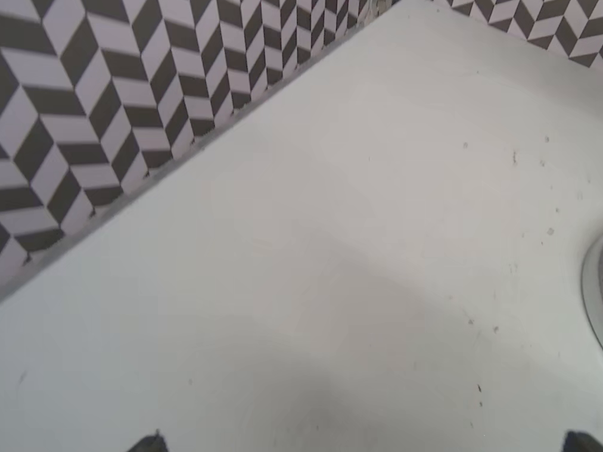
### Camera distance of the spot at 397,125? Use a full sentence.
The depth of the spot at 397,125 is 14.1 inches.

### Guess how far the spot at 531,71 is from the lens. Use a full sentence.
The z-distance from the camera to the spot at 531,71 is 16.7 inches.

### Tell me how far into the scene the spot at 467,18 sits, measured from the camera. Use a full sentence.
From the look of it, the spot at 467,18 is 19.4 inches from the camera.

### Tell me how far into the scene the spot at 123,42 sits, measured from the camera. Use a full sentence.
The depth at the spot at 123,42 is 11.8 inches.

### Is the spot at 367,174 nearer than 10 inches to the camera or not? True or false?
false

